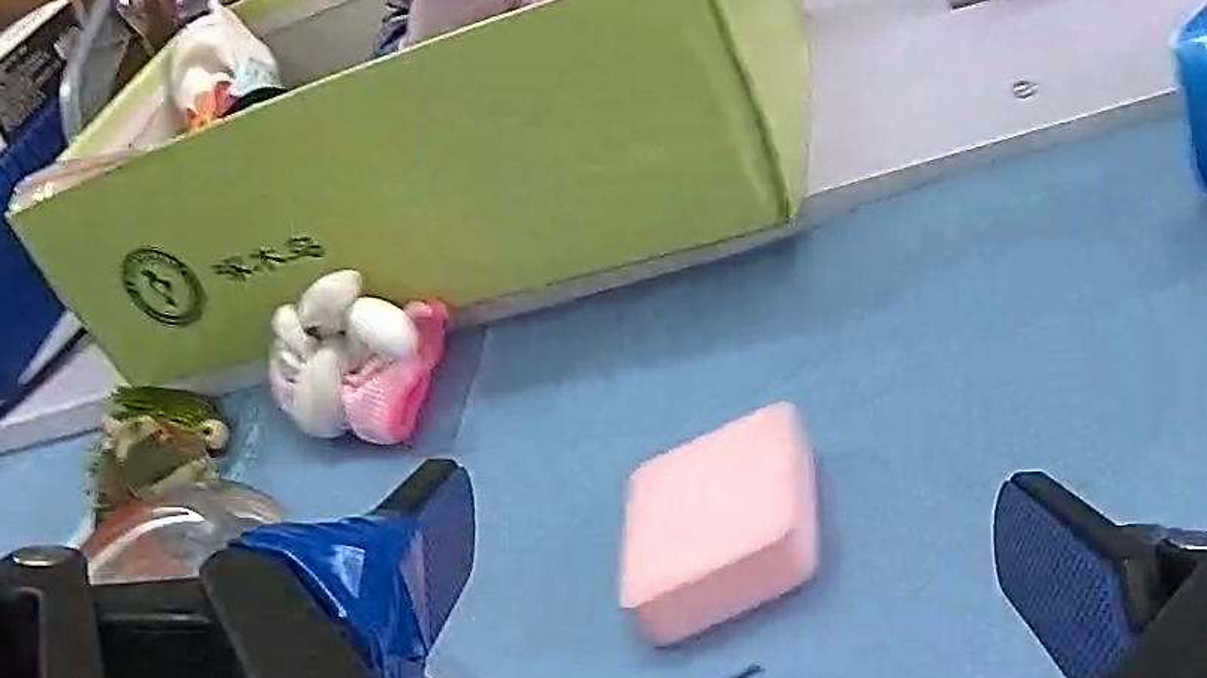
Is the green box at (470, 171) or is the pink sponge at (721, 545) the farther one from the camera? green box
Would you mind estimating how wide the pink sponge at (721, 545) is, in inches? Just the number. 2.0
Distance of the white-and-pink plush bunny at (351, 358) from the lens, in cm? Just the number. 34.3
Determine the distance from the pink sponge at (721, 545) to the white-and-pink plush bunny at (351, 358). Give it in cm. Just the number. 16.0
